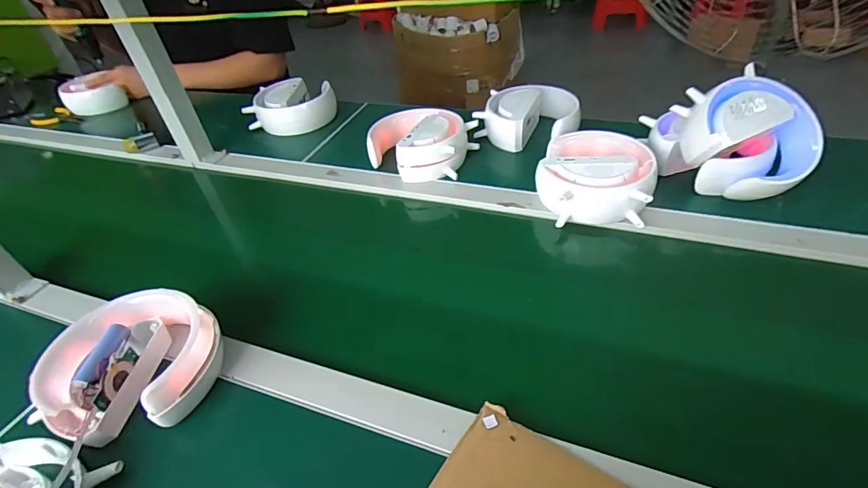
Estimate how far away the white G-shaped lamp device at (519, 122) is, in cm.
73.4
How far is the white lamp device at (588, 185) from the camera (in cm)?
59.3
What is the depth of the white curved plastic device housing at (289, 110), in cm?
90.3
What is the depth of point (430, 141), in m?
0.660
